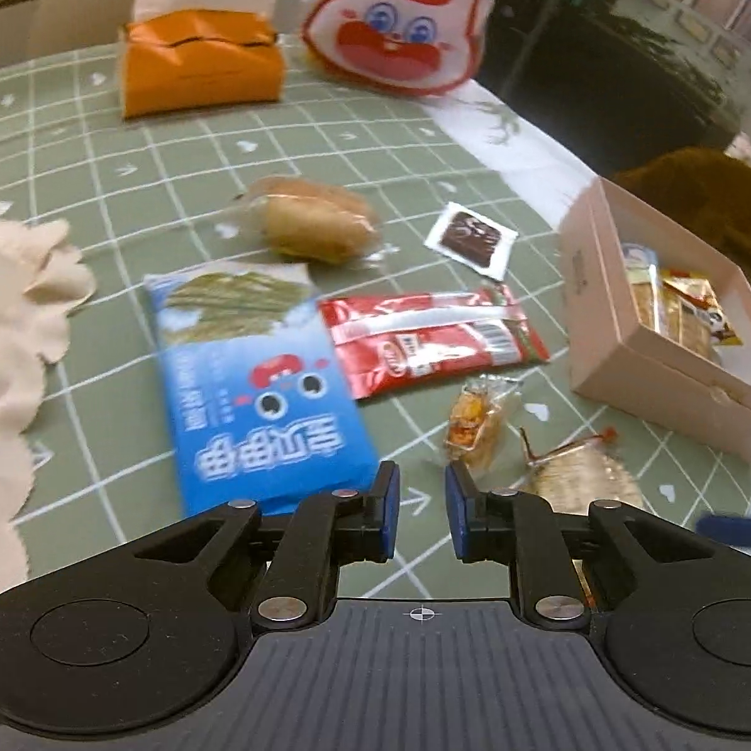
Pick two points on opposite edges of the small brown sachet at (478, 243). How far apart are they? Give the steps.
True size: about 6.4 cm
Edges: (435, 222), (509, 259)
Apparent size = sqrt((509 - 435)^2 + (259 - 222)^2) = 83 px
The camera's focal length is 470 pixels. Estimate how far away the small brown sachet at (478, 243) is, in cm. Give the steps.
Distance from the camera = focal length * true size / apparent size = 470 * 6.4 / 83 = 36.2 cm
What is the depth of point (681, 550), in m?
0.07
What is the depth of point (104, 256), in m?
0.23
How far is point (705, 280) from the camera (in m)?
0.40
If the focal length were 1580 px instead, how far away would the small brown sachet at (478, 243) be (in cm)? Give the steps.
Distance from the camera = focal length * true size / apparent size = 1580 * 6.4 / 83 = 121.8 cm
